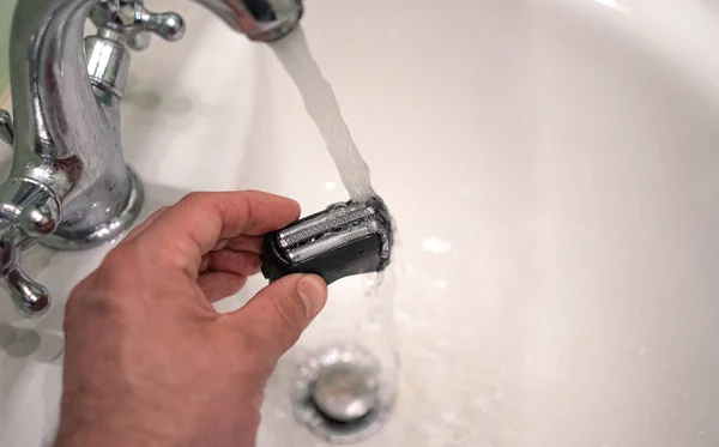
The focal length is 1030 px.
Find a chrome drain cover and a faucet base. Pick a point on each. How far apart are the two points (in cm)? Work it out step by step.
Chrome drain cover: at (340, 394), depth ≈ 54.2 cm
Faucet base: at (106, 227), depth ≈ 49.3 cm
Difference in the image plane ≈ 14.3 cm
Depth difference = 54.2 - 49.3 = 4.9 cm
Total distance = √(difference in the image plane² + depth difference²) = √(14.3² + 4.9²) = 15.1 cm
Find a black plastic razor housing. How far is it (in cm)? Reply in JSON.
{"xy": [332, 242], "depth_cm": 45.7}
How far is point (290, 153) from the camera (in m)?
0.586
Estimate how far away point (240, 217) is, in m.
0.466
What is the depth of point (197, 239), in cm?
43.6
